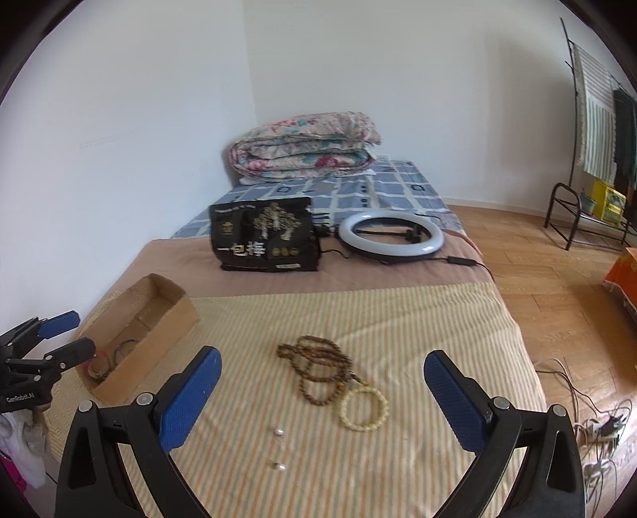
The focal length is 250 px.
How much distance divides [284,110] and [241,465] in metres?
1.74

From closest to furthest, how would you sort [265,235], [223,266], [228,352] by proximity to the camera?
[228,352] → [265,235] → [223,266]

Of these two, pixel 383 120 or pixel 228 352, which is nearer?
pixel 228 352

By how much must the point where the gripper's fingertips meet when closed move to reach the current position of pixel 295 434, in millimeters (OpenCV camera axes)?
(-31, 147, 114)

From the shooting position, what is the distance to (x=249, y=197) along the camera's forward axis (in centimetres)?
103.1

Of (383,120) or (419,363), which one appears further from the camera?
(383,120)

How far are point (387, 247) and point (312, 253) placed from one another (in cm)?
14.8

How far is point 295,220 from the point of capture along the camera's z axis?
1.510 feet

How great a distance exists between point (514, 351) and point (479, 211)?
1.56m

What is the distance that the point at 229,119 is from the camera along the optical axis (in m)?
1.09

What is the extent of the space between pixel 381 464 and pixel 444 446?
0.08 m

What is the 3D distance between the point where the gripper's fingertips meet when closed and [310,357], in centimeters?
19.4

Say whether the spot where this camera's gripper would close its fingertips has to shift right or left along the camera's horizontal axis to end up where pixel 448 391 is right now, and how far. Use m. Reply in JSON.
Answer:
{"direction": "right", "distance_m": 0.049}

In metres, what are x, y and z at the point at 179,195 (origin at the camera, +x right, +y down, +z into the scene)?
(-0.572, -0.332, 0.834)

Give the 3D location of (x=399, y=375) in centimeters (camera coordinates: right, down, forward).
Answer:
(10.2, 12.7, 29.0)

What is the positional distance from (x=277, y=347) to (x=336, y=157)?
1.00 meters

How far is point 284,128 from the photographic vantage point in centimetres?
99.6

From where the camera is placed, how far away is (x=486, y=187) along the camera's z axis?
4.582 ft

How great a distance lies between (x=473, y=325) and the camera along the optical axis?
325mm

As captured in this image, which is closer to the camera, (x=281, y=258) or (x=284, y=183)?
(x=281, y=258)

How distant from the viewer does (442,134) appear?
1262 mm

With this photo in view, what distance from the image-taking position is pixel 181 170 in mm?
823

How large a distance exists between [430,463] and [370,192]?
892 millimetres

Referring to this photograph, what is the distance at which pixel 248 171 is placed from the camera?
1.13 meters

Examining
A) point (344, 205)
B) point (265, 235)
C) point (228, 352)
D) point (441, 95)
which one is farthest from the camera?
point (441, 95)

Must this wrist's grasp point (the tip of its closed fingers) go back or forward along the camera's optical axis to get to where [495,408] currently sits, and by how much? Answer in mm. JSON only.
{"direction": "back", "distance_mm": 71}

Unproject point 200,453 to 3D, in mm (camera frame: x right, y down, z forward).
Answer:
(-149, 218, 218)
